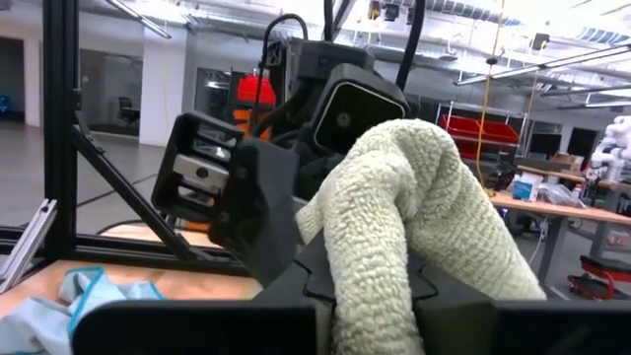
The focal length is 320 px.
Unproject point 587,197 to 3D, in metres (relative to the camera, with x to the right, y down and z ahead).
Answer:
(2.402, 0.161, 2.808)

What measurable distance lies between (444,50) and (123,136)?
498.6 cm

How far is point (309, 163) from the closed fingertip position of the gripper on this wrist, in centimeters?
9.1

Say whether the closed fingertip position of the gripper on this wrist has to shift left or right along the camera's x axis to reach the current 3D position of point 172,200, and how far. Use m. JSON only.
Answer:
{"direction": "left", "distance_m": 0.091}

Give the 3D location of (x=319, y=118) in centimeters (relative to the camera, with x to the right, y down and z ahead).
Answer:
(0.2, -3.6, 19.2)

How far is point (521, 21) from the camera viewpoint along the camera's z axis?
13.549 feet

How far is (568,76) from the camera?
14.878ft

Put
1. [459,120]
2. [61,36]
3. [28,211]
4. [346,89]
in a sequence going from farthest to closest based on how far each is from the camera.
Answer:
1. [459,120]
2. [28,211]
3. [61,36]
4. [346,89]

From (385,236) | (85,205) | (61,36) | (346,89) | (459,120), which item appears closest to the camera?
(385,236)

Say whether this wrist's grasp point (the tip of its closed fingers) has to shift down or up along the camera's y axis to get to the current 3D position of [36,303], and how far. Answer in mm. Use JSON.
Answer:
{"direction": "down", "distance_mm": 124}

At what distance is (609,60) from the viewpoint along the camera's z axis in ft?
14.12

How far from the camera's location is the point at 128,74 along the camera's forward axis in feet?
15.70

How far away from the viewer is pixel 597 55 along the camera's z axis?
4270 mm

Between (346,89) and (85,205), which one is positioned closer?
(346,89)

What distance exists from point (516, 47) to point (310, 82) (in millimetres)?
5481

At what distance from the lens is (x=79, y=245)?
0.58m

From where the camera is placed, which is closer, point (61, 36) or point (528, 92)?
point (61, 36)

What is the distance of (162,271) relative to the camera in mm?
567

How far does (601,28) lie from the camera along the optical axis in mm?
3894

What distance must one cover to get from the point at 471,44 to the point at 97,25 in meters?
5.44

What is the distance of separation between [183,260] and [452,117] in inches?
181.62

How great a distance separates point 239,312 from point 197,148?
15.2 cm

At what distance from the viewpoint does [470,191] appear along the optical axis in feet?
0.31

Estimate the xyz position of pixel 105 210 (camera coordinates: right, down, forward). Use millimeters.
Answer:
(-2019, 296, 3025)

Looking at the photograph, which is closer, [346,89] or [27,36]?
[346,89]

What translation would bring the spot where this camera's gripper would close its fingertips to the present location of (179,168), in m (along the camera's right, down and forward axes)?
(-0.083, -0.025, 0.061)

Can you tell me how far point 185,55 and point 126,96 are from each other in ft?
3.56
